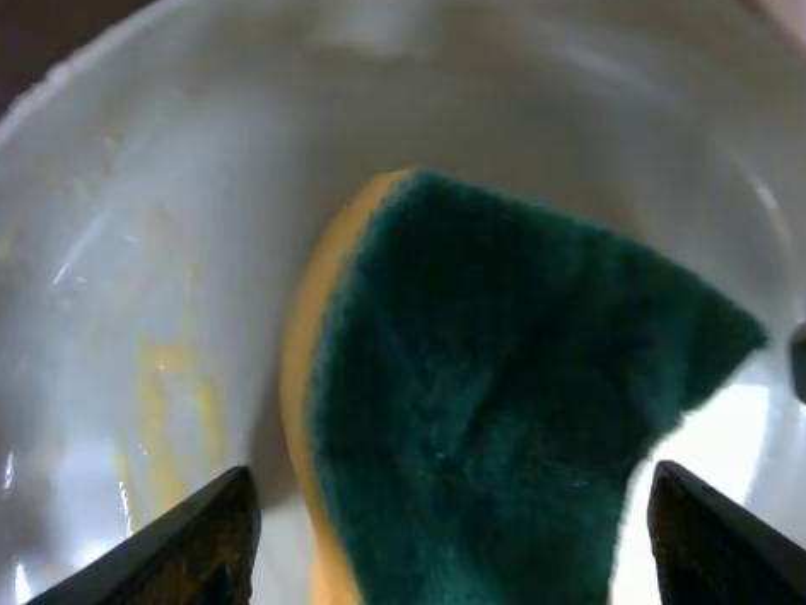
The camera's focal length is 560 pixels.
In gripper coordinates, the offset from the fingertips to the sponge at (508, 347) is 0.01 m to the right, 0.03 m up and 0.01 m back.
